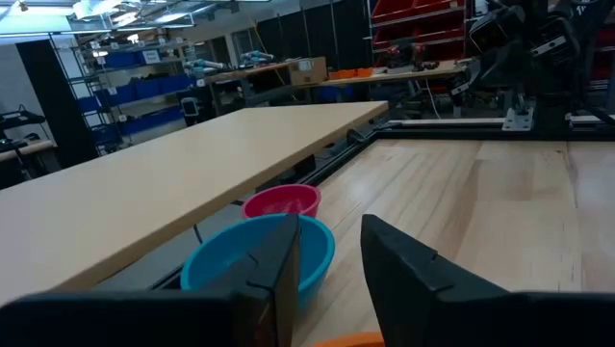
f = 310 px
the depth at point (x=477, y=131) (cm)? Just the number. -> 69.7
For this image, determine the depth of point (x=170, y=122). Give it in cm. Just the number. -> 417.5
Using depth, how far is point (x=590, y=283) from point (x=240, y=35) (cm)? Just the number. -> 559.5
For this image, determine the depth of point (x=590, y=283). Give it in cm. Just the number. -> 28.3
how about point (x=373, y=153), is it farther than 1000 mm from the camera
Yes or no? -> no
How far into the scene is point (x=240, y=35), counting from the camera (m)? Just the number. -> 5.155
